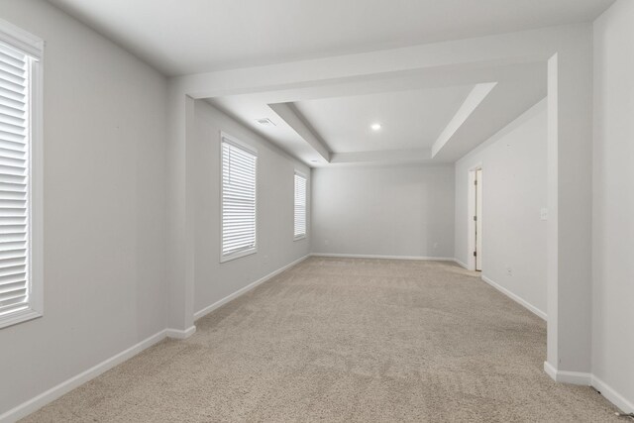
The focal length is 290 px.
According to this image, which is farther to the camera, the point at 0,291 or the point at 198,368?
the point at 198,368

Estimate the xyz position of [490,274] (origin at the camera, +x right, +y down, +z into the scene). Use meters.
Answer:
(3.03, 1.10, 5.03)

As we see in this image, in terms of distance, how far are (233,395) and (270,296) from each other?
7.60 feet

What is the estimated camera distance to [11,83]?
1.69 m

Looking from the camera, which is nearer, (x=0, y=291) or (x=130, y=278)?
(x=0, y=291)

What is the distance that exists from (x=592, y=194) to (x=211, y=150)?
372 cm

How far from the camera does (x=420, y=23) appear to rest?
2123 millimetres

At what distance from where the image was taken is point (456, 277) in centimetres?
557

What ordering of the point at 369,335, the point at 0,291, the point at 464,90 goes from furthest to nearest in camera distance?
the point at 464,90 > the point at 369,335 > the point at 0,291

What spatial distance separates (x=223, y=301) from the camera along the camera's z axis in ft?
12.7

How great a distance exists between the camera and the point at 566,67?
2.13 meters

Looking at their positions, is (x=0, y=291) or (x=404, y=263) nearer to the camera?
(x=0, y=291)

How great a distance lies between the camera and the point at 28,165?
176 centimetres

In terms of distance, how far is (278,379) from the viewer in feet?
7.06

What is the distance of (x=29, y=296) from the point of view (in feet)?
5.81

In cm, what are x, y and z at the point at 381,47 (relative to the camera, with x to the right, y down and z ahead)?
(54, -137, 241)

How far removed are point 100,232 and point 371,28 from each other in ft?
8.50

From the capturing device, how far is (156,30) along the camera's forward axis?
7.23 ft

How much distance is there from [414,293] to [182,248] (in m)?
3.39

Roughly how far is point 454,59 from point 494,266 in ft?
12.6

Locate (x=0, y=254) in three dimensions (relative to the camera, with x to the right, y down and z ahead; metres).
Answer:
(-1.79, 0.24, 1.63)

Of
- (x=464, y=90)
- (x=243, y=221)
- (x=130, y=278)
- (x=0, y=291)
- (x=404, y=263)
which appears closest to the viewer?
(x=0, y=291)

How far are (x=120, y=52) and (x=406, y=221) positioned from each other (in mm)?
6984
